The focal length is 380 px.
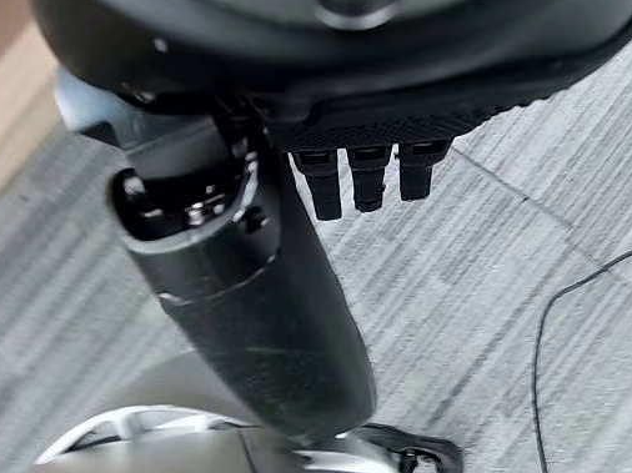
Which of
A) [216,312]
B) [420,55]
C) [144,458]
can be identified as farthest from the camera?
[144,458]

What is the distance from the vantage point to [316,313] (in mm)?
81

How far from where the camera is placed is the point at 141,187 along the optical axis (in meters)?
0.06

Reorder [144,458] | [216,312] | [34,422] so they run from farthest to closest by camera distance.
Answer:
[34,422], [144,458], [216,312]

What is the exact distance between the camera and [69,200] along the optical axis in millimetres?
507

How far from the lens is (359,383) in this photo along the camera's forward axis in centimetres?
10.1

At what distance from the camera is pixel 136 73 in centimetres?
5.1

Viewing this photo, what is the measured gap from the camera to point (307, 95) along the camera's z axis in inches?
2.18

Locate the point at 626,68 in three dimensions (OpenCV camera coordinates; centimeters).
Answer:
(41.1, -22.3, 49.7)

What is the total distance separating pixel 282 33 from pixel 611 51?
1.92 inches

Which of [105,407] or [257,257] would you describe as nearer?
[257,257]

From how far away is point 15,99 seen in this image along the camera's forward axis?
496mm

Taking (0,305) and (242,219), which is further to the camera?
(0,305)

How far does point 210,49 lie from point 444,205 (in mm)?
491

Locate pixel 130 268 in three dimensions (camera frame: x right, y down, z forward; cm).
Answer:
(-23.7, 4.2, 48.8)

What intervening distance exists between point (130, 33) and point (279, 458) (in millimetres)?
141

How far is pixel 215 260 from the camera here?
6.4 centimetres

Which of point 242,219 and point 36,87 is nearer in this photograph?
point 242,219

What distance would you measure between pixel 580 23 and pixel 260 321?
0.07 metres

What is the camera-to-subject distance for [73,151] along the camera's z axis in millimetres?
514

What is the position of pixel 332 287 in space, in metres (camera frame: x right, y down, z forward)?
(0.004, 0.012, 0.086)

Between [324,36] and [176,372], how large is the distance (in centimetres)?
17.2

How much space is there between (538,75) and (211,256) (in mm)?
58
